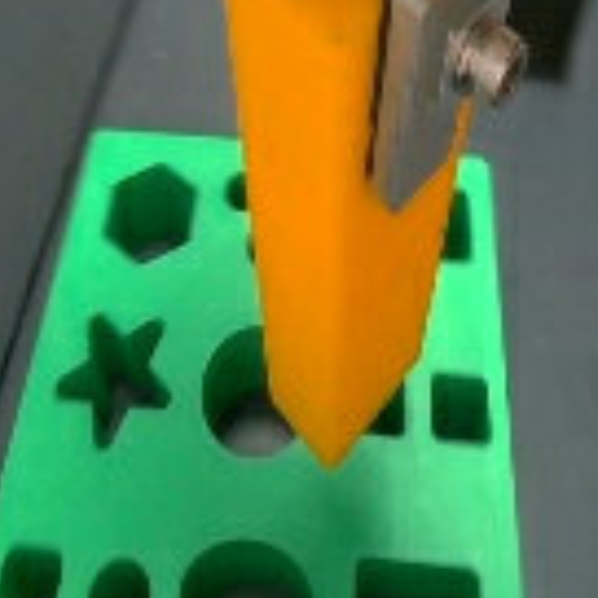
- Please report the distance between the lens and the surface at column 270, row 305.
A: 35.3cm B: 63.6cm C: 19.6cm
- C: 19.6cm
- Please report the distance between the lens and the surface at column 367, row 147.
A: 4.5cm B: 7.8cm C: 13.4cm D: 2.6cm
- C: 13.4cm
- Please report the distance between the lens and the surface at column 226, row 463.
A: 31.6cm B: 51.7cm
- A: 31.6cm
